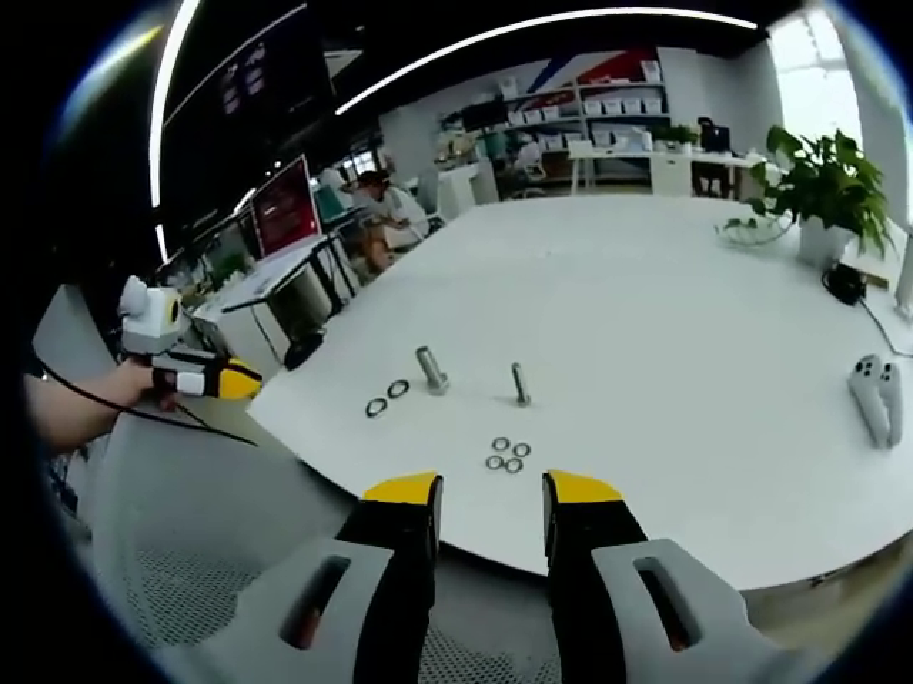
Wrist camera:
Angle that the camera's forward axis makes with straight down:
56°
